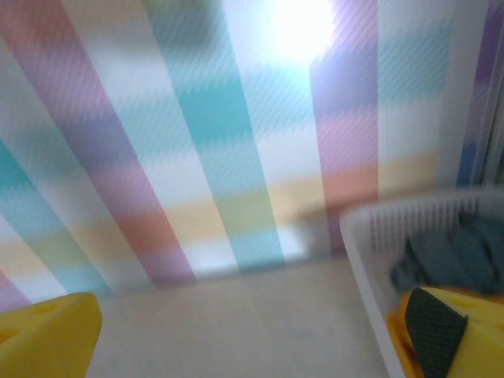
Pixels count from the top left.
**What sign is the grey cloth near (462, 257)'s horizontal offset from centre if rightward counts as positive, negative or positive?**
Positive

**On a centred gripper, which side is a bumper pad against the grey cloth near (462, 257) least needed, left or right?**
Left

